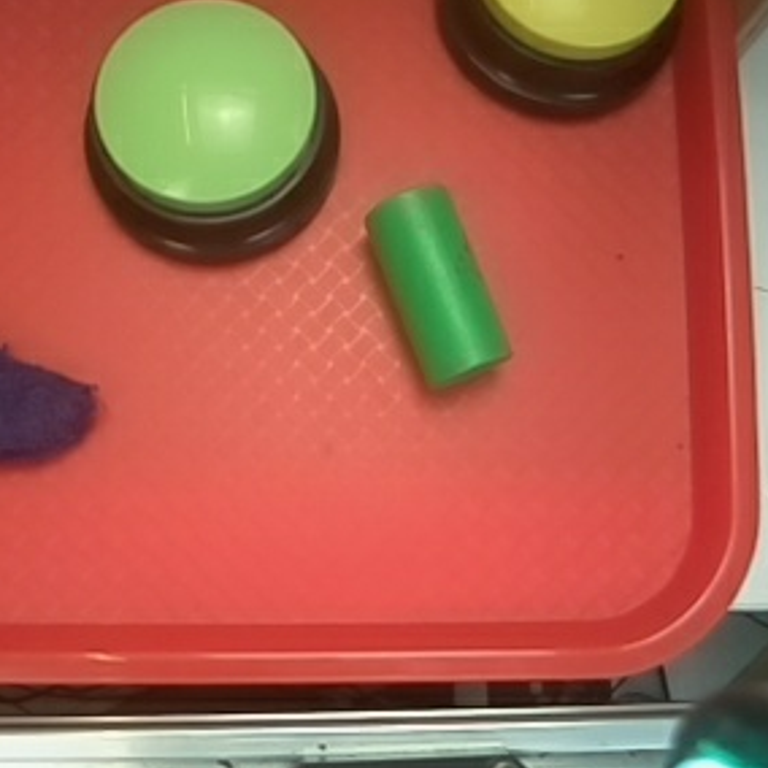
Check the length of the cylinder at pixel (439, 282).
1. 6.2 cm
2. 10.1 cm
1.
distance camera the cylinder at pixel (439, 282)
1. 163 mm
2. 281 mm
2.
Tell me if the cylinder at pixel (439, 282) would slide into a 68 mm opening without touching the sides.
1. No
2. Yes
2.
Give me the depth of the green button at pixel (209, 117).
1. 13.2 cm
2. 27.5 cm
2.
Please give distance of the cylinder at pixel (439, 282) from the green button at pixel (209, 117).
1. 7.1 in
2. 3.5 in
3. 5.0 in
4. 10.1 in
2.
